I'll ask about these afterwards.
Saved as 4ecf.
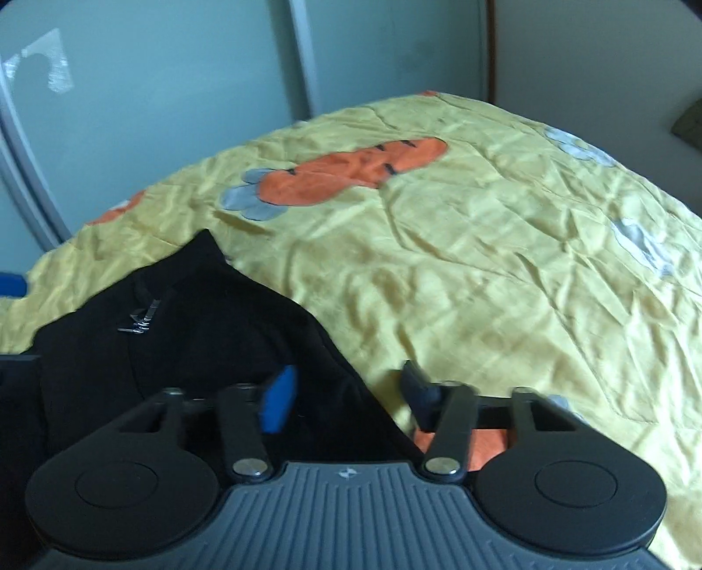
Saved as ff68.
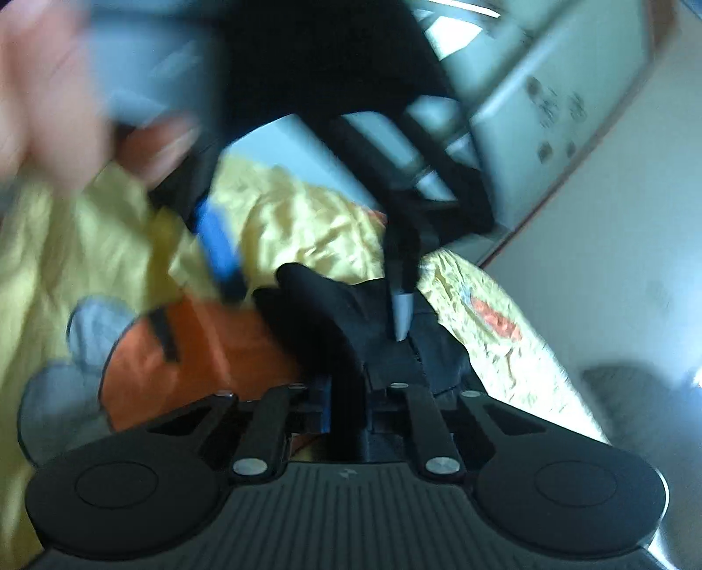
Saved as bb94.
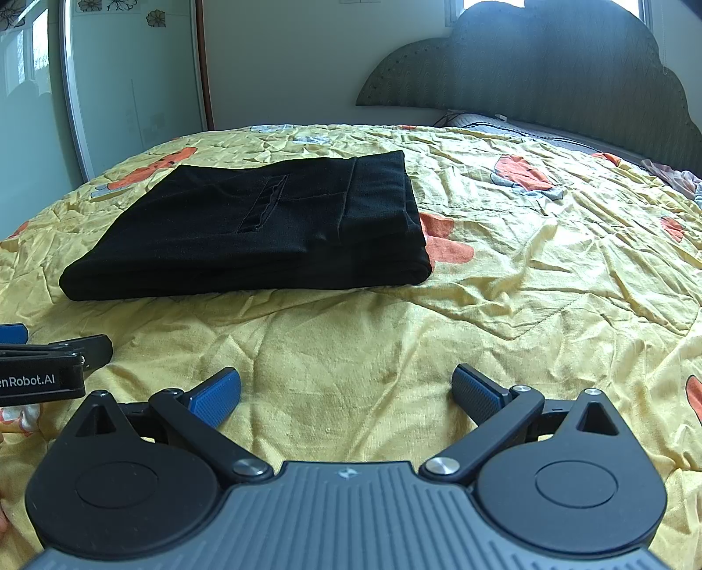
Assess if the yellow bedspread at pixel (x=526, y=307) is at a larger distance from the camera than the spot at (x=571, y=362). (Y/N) Y.
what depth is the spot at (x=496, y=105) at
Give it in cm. 108.7
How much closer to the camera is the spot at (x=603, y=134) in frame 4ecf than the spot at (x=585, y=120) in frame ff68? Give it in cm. 28.8
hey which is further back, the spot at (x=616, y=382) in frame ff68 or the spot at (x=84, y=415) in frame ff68 spot at (x=616, y=382) in frame ff68
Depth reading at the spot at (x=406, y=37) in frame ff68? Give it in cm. 6.5
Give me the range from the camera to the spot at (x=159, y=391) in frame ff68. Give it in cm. 10.9
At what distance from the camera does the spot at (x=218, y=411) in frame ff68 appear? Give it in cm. 7.7
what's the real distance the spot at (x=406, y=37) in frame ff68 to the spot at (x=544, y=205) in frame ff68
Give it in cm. 164.5
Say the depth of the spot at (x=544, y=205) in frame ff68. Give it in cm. 135.9
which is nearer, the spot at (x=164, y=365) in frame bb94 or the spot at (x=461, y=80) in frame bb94 spot at (x=164, y=365) in frame bb94
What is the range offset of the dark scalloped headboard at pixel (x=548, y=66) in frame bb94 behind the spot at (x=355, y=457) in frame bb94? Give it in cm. 80.2
